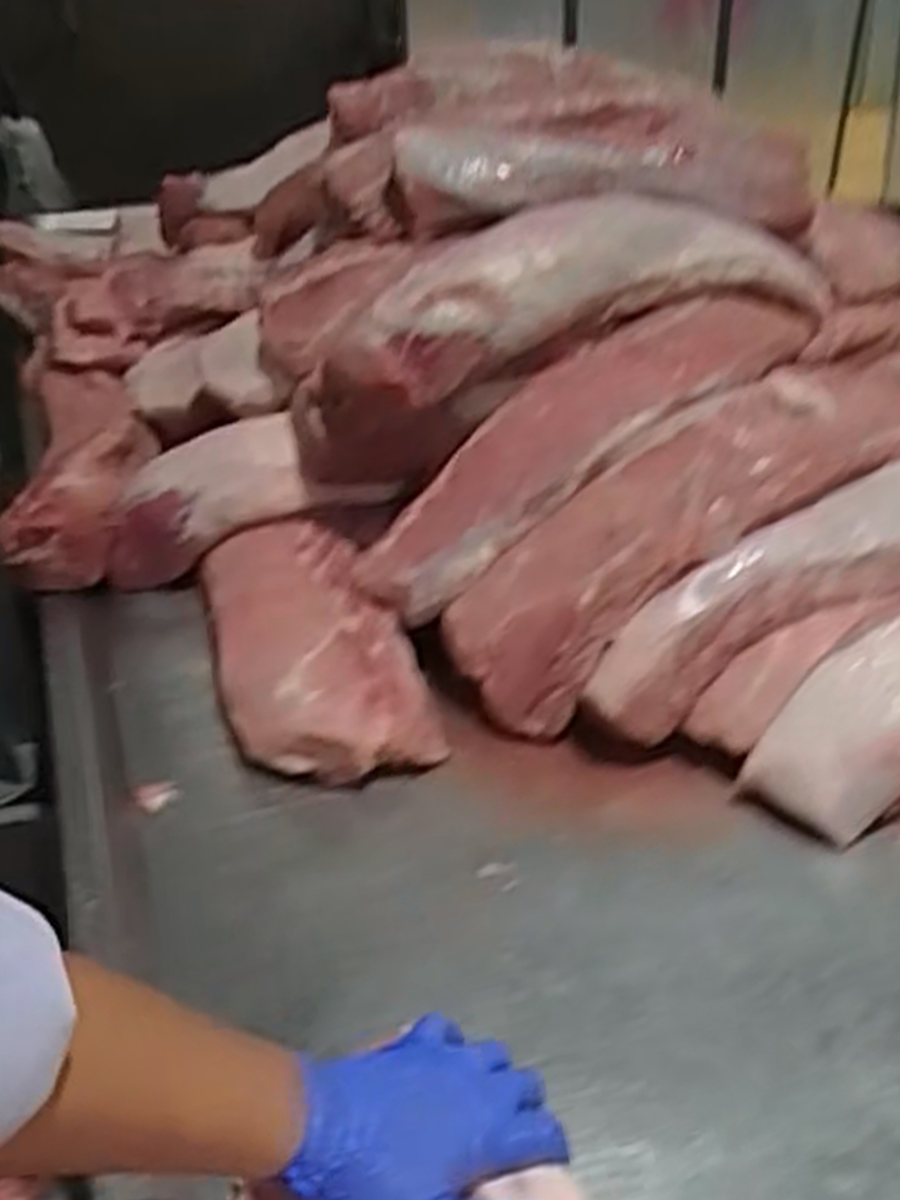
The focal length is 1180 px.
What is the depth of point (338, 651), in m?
0.917
